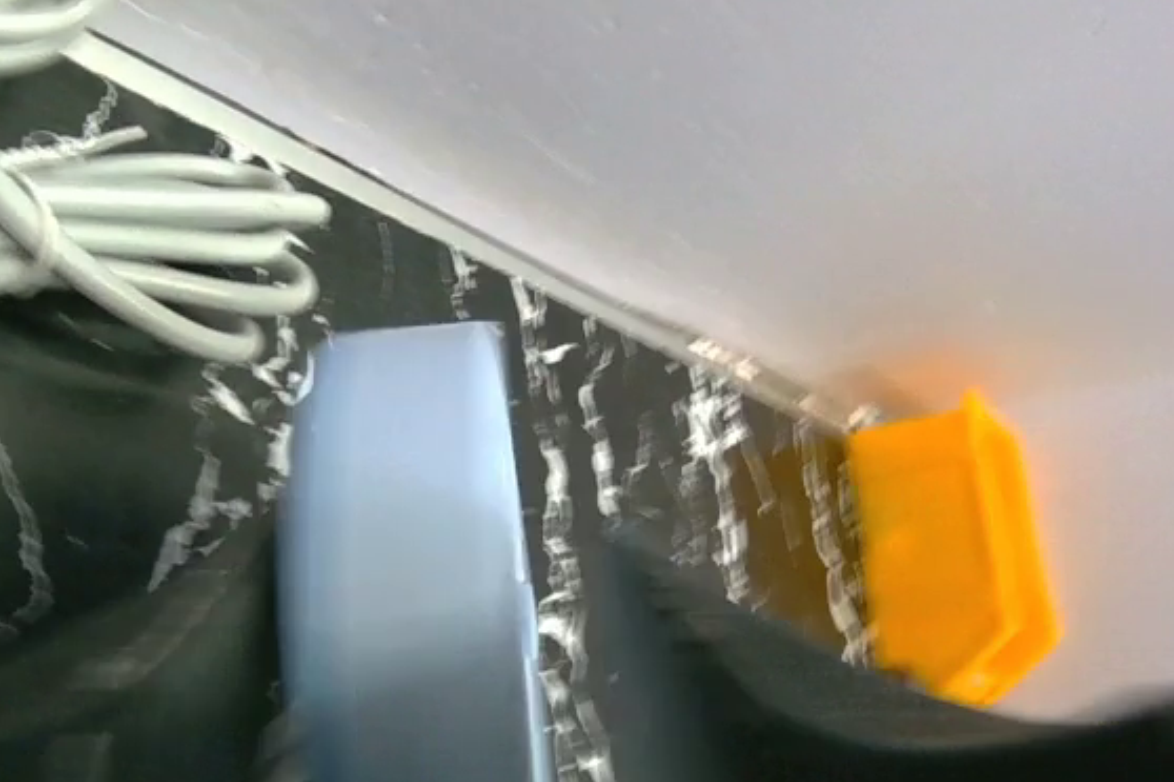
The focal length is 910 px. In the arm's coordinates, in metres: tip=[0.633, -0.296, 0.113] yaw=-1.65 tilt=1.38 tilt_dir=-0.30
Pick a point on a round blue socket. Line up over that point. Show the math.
Round blue socket: pixel (407, 591)
Where the gripper would land: (143, 609)
Gap right in the image ≈ -0.022 m (as if seen from straight overhead; perspective puts the point's pixel right of the landing spot)
Gap up in the image ≈ -0.015 m
Image right, in the arm's axes = (cos(yaw), sin(yaw)) = (cos(-1.65), sin(-1.65)) = (-0.079, -0.997)
Image up, in the arm's axes = (-sin(yaw), cos(yaw)) = (0.997, -0.079)
Move = gap right · image right + gap up · image up = -0.022 · (-0.079, -0.997) + (-0.015) · (0.997, -0.079) = (-0.013, 0.023) m
Goal = tip + move = (0.633, -0.296) + (-0.013, 0.023) = (0.620, -0.273) m
Length of the move = √((-0.013)² + 0.023²) = 0.026 m
Already lined up (within 0.02 m)? 0.026 ≥ 0.02, so no
